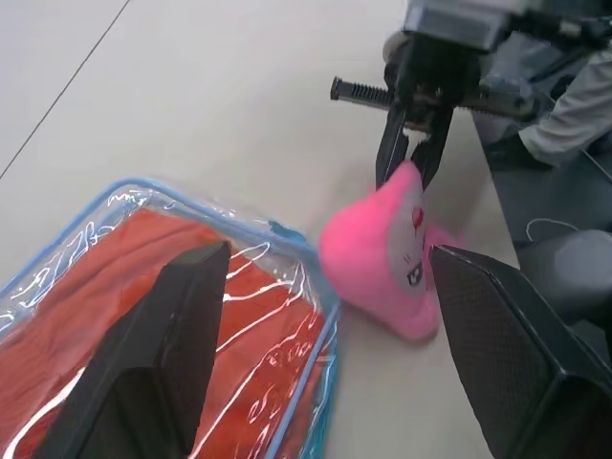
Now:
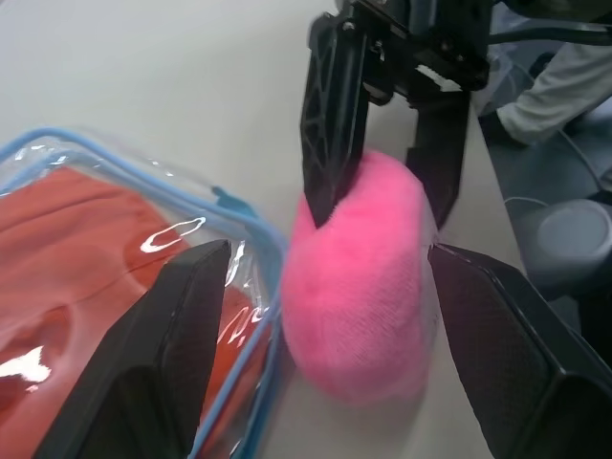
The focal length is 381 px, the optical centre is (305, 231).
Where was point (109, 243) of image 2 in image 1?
hidden
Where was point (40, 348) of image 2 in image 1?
hidden
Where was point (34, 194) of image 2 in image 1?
[125, 231]
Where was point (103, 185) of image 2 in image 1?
[179, 222]
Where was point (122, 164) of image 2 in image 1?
[193, 204]
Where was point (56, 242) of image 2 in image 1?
[146, 270]
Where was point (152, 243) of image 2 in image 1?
hidden
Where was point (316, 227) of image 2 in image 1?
moved
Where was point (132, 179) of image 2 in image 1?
[202, 216]
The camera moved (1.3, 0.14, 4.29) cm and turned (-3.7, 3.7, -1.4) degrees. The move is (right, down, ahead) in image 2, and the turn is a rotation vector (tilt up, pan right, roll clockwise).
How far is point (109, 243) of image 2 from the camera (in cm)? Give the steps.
In image 1: hidden, so can't triangulate
Depth by eye: about 20.8 cm
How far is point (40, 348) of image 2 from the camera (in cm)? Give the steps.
In image 1: hidden, so can't triangulate
Depth by eye: about 17.8 cm
